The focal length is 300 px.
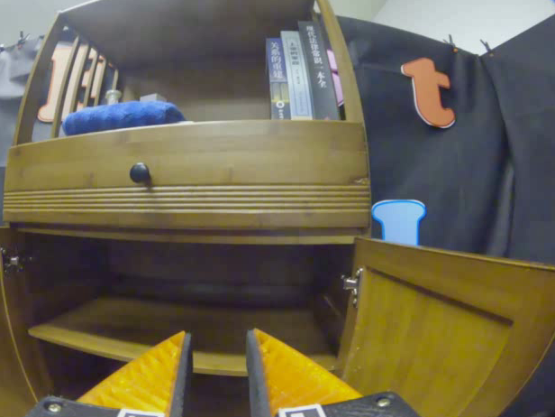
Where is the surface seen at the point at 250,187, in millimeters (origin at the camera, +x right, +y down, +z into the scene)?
(-31, -27, 326)

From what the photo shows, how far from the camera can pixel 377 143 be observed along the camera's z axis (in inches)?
29.68

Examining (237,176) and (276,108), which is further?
(276,108)

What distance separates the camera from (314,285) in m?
0.644

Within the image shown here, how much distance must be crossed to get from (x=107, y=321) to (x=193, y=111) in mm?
628

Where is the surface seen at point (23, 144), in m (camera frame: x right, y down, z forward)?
(-0.395, -0.122, 0.317)

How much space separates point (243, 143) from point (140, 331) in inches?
15.55

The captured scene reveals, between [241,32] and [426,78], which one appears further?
[426,78]

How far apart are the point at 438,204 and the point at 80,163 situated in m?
0.850

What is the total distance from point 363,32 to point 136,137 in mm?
945

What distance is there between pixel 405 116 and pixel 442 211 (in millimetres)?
323

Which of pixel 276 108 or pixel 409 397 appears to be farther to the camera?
pixel 276 108

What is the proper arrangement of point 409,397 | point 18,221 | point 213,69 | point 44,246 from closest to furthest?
point 409,397 < point 18,221 < point 44,246 < point 213,69

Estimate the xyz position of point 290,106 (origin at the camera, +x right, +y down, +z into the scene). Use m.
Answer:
(0.029, -0.198, 0.473)

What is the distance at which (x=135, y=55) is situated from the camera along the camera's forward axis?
658 millimetres

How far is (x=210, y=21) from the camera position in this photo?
55.8cm

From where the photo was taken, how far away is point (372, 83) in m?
0.782

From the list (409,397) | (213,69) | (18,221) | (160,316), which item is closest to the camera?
(409,397)

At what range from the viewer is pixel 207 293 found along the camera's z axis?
635 mm

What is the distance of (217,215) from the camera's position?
31.9 cm

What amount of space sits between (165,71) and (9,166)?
23.09 inches

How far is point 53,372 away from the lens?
35.4 centimetres

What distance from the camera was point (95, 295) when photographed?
55.4 cm
